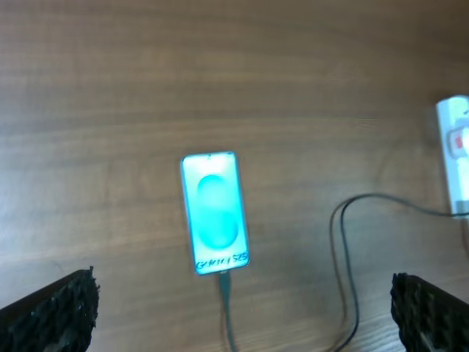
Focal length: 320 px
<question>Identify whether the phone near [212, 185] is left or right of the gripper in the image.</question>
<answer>Left.</answer>
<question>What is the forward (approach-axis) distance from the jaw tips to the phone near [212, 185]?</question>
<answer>About 28.3cm.</answer>
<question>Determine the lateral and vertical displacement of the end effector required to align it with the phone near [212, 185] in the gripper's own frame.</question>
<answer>Left 4.8cm; down 11.2cm.</answer>
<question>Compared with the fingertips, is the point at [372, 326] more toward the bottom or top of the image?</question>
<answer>Bottom.</answer>
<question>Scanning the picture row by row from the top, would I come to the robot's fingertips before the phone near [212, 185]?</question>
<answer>No.</answer>
